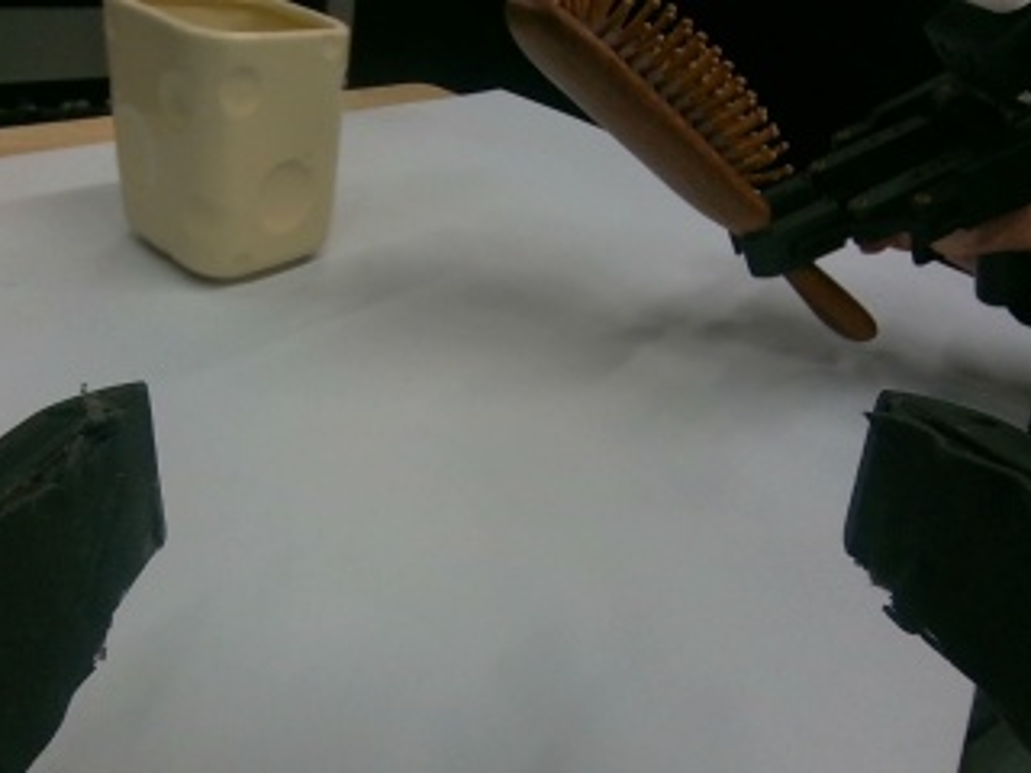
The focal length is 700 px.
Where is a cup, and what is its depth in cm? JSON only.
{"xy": [227, 66], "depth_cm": 26.5}
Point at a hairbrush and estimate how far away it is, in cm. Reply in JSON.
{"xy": [620, 53], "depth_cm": 27.3}
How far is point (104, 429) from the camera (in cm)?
7.9
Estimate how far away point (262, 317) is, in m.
0.313
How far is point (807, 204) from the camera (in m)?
0.315
